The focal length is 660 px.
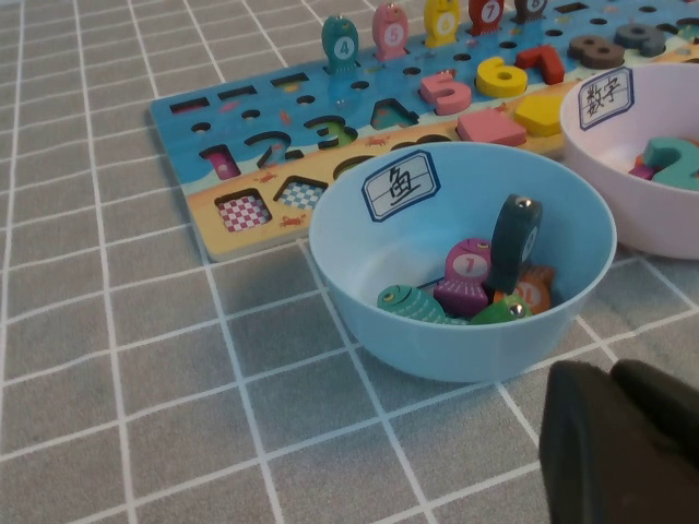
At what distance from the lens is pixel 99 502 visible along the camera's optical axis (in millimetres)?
245

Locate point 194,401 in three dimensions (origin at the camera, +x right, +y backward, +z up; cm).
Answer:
(-6.4, -27.5, -5.5)

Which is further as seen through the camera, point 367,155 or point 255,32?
point 255,32

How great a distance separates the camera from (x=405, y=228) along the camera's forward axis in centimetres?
32.9

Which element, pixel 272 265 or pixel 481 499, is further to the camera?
pixel 272 265

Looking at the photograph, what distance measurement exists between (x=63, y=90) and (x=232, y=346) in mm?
323

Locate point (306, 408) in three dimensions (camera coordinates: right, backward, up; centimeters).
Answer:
(-1.8, -26.7, -5.6)

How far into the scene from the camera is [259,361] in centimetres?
28.7

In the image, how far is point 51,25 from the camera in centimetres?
61.9

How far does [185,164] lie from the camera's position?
1.334 feet

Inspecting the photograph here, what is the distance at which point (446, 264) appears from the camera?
11.86 inches

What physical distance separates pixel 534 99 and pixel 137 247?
249mm

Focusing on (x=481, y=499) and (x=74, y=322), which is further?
(x=74, y=322)

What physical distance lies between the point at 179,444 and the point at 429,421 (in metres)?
0.097

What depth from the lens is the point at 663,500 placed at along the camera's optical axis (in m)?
0.067

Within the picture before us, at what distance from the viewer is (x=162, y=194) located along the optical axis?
39.2 centimetres

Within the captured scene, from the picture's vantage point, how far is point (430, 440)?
25.2 cm

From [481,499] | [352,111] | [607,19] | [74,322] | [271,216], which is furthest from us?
[607,19]

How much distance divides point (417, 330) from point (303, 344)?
76 millimetres

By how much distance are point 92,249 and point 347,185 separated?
0.492 ft

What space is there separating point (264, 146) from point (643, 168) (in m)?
0.217

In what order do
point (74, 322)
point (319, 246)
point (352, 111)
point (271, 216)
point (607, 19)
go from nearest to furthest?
1. point (319, 246)
2. point (74, 322)
3. point (271, 216)
4. point (352, 111)
5. point (607, 19)

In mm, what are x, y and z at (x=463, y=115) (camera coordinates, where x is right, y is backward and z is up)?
(70, -417, 96)
